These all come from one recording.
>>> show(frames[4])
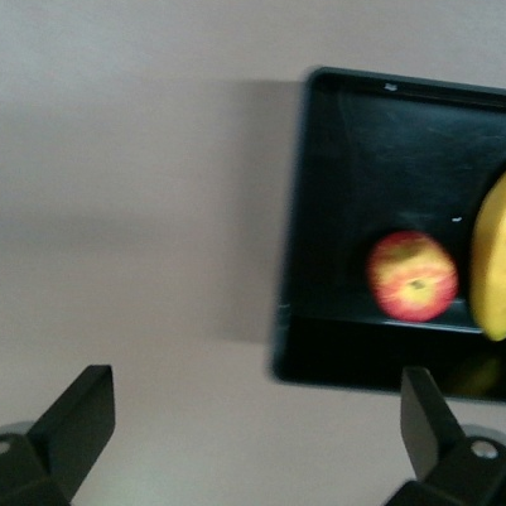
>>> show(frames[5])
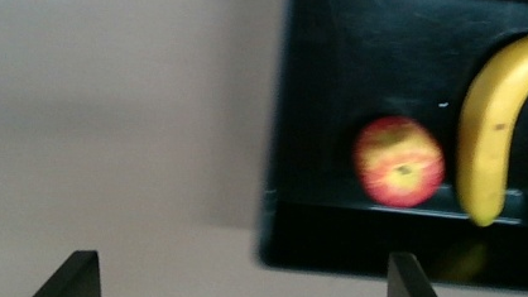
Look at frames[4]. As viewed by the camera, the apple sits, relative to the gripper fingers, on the right.
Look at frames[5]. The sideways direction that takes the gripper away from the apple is left.
